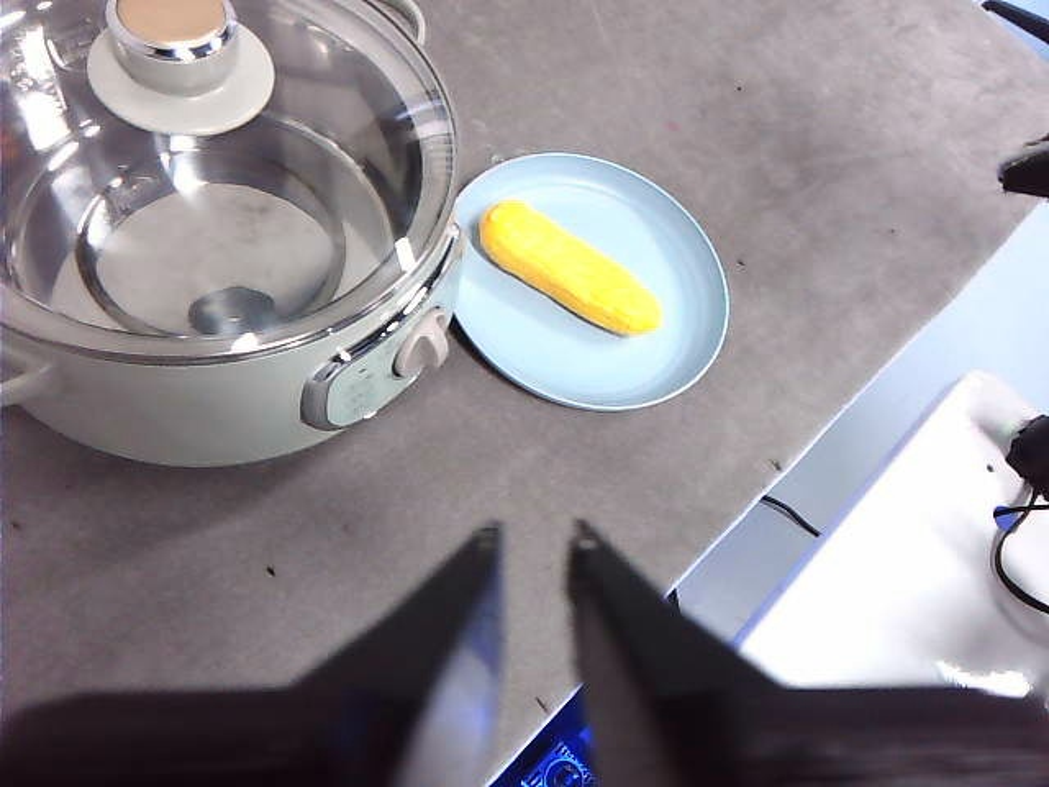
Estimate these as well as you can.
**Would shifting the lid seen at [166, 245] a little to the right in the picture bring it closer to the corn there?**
yes

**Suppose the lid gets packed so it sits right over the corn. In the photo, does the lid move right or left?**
right

